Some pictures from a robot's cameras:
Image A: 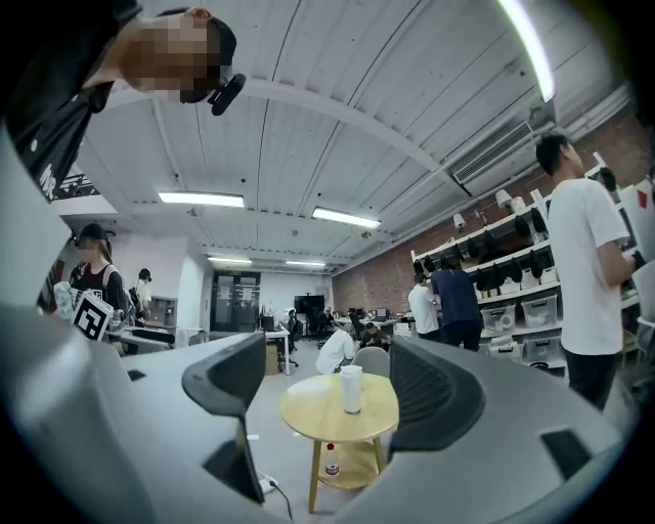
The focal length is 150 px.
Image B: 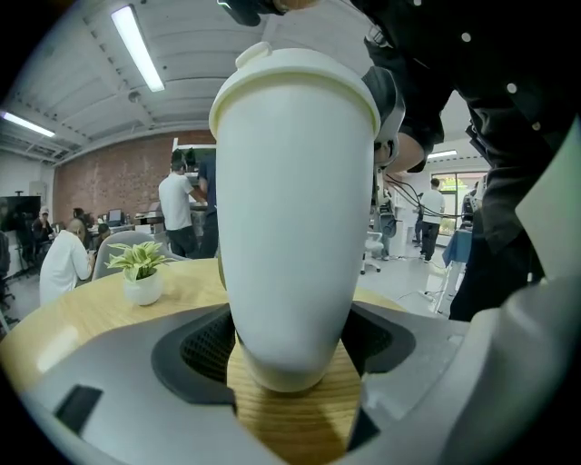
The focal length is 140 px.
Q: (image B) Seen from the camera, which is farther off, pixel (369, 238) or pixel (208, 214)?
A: My answer is pixel (369, 238).
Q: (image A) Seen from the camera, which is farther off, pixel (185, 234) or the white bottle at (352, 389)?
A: I'd go with pixel (185, 234).
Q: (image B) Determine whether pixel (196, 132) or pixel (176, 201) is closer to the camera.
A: Pixel (176, 201), I think.
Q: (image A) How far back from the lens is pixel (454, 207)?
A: 7.5 feet or so.
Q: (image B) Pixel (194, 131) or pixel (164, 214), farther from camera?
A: pixel (194, 131)
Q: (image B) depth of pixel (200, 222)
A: Somewhere near 5.7 feet.
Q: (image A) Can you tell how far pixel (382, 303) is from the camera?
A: I'd estimate 13.0 feet.
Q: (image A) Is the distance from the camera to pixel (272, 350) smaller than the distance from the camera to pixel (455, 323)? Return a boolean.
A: False
